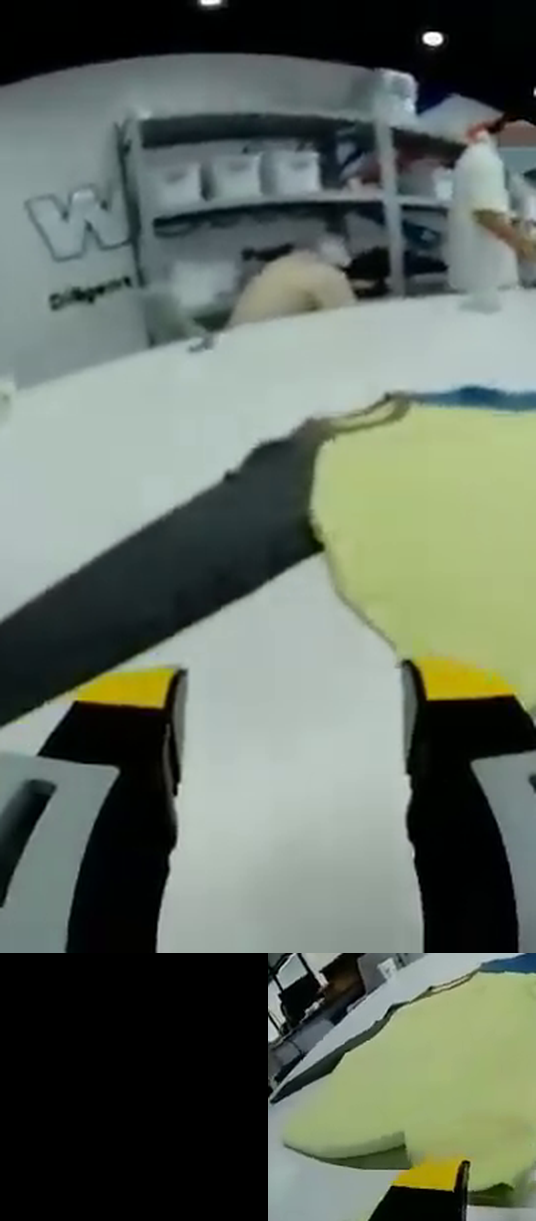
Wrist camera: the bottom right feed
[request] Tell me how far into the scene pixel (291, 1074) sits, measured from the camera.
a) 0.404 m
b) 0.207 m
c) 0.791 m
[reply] c)
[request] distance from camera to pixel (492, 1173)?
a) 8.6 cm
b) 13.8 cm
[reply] b)
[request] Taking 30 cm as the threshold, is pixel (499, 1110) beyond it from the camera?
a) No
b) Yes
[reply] a)
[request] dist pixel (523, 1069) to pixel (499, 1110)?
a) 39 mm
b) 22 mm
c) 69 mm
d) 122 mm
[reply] a)
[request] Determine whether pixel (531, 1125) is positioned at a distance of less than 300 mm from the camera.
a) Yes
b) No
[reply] a)
